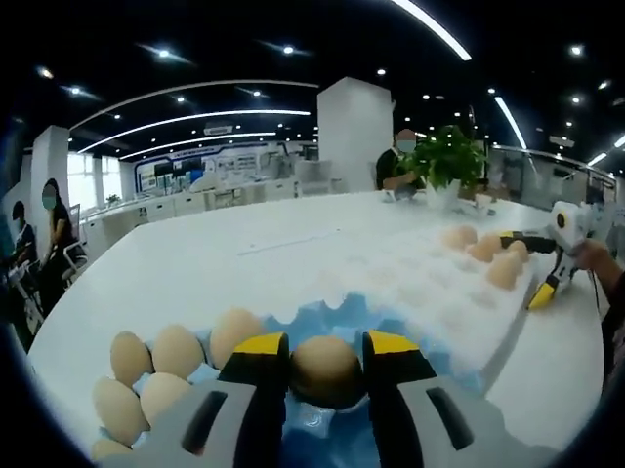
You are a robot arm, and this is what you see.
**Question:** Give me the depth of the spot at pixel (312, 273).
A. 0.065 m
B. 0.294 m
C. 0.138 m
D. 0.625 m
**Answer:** B

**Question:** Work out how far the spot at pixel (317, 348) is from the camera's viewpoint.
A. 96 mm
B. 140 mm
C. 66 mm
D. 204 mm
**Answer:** A

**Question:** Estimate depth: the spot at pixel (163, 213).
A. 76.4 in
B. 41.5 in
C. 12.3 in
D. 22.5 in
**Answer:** A

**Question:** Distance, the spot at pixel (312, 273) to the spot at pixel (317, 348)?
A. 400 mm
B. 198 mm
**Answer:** B

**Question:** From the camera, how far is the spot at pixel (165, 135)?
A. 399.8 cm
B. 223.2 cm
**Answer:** A

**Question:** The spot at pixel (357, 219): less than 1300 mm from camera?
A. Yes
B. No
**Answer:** A

